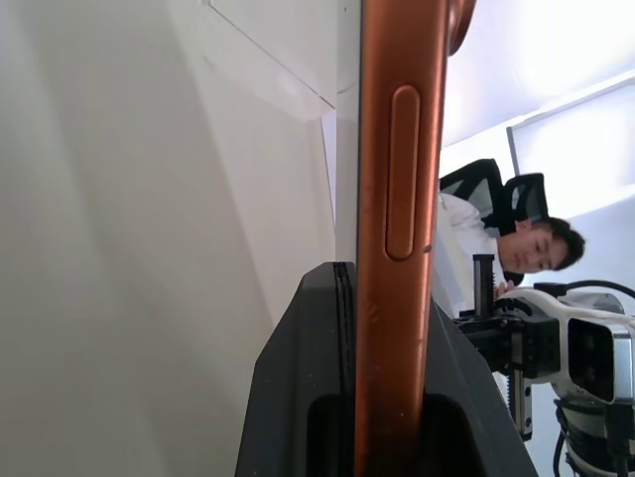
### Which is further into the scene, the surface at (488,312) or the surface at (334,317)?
the surface at (488,312)

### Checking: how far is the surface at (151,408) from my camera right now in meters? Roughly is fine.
0.10 m

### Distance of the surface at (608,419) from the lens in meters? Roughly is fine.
0.23 m

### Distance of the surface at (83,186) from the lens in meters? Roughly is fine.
0.11 m

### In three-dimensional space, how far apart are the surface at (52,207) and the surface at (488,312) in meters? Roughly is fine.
0.27 m

